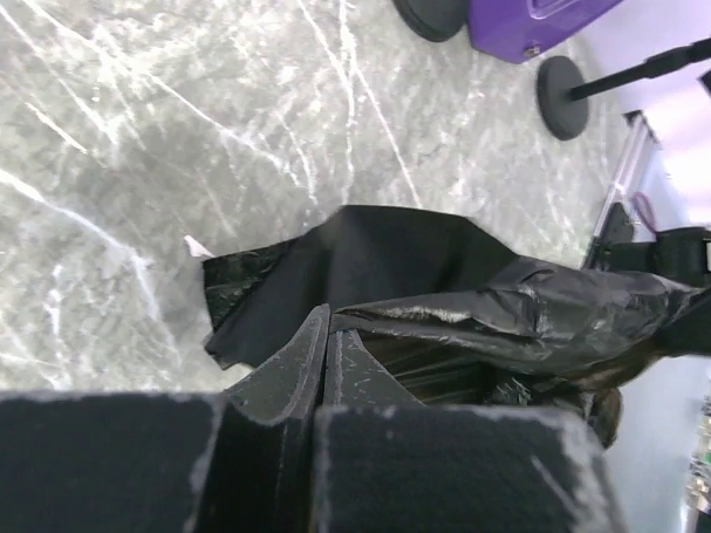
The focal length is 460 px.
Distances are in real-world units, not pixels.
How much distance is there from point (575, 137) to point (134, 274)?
0.59 metres

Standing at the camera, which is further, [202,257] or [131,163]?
[202,257]

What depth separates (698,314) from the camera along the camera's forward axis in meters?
0.25

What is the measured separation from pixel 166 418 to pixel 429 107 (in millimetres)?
473

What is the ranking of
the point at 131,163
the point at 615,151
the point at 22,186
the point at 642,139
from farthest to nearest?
the point at 642,139, the point at 615,151, the point at 131,163, the point at 22,186

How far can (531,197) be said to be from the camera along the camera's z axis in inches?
22.24

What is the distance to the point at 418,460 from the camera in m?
0.03

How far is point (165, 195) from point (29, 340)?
0.393 ft

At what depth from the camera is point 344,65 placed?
0.40 meters

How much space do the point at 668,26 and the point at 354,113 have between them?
539mm

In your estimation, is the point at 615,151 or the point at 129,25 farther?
the point at 615,151

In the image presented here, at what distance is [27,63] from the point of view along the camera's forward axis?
0.873 ft

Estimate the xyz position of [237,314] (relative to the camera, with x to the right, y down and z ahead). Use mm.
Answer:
(-86, 35, 333)

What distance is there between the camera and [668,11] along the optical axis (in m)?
0.63

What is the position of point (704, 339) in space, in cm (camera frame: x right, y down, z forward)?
(18.8, 3.9, 24.7)

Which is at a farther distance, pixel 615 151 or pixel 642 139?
pixel 642 139

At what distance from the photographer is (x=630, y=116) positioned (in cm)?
76.2

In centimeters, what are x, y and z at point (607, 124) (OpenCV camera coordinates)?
(38.3, -21.6, 69.4)

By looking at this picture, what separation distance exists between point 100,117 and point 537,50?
18.42 inches

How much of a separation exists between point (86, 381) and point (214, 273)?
0.342 feet

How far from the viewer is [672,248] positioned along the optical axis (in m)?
0.56

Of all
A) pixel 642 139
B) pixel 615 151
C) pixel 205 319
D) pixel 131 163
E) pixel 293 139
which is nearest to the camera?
pixel 131 163

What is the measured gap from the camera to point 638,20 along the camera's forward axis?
2.135 ft
